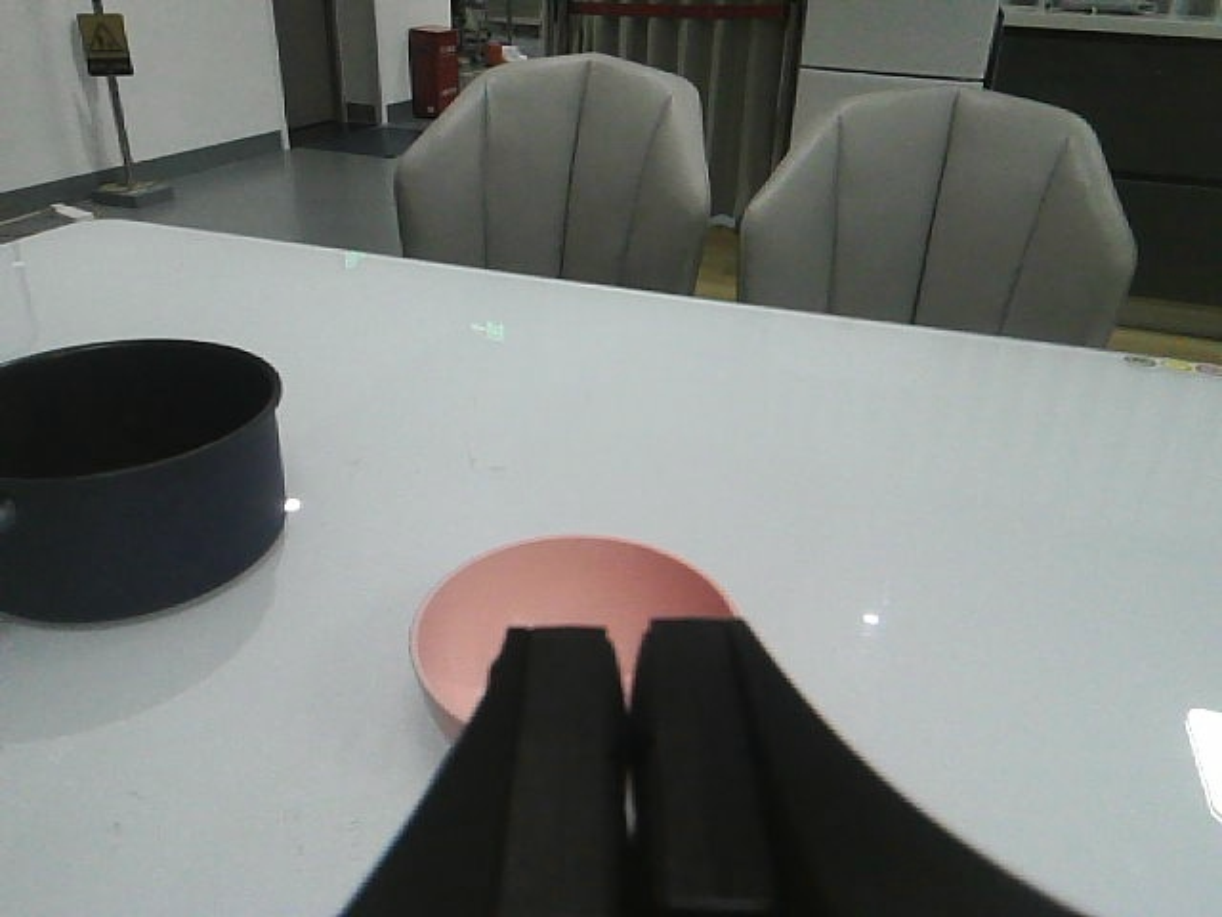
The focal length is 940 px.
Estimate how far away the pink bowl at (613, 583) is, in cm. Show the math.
True size ≈ 13.6 cm
Edges: (414, 658), (712, 584)
Apparent size = √((712 - 414)² + (658 - 584)²) = 307 px
Depth = focal length × true size / apparent size = 940 × 13.6 / 307 = 41.6 cm
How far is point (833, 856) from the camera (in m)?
0.071
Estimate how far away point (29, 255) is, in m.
0.993
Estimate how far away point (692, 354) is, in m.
0.814
